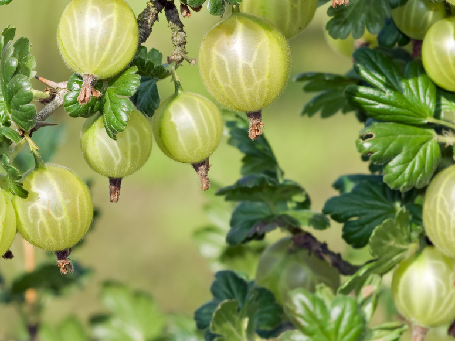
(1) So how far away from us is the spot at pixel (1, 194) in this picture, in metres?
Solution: 0.205 m.
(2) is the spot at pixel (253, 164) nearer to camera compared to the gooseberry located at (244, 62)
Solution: No.
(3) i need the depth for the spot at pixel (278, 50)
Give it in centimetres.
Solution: 20.8 cm.
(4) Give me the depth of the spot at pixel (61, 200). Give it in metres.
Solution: 0.208 m.
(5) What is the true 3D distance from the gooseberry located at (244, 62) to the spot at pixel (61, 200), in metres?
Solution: 0.048 m.
